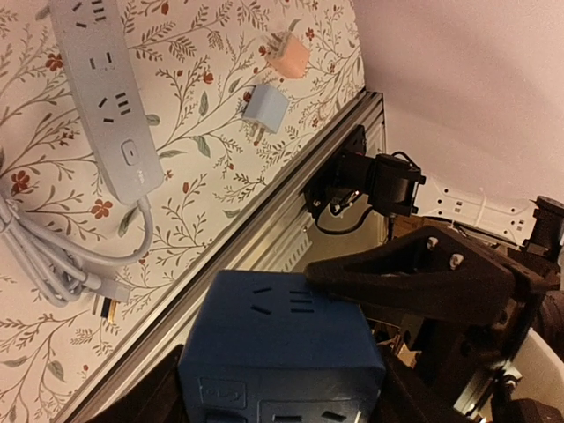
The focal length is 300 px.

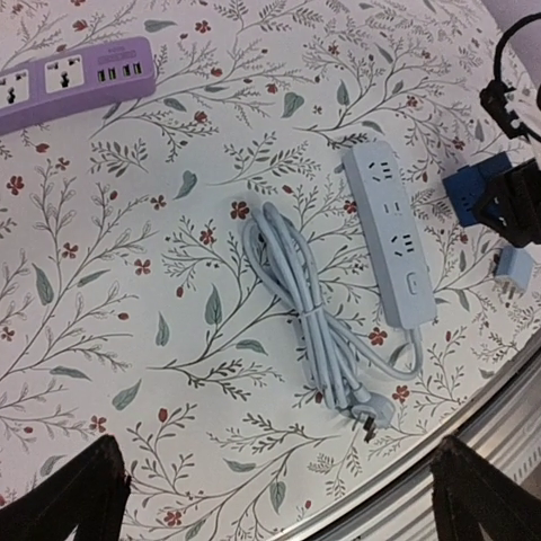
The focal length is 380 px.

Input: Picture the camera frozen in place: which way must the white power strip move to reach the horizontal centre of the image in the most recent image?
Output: left
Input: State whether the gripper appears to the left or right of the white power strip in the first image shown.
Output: right
